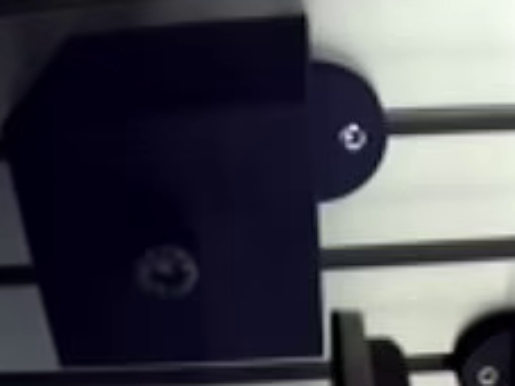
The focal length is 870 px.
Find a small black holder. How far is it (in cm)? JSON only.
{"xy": [189, 137], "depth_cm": 20.0}
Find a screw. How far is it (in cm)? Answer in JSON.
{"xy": [169, 273], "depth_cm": 21.6}
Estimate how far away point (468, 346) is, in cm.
31.5
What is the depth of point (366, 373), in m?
0.142
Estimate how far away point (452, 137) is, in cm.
27.7
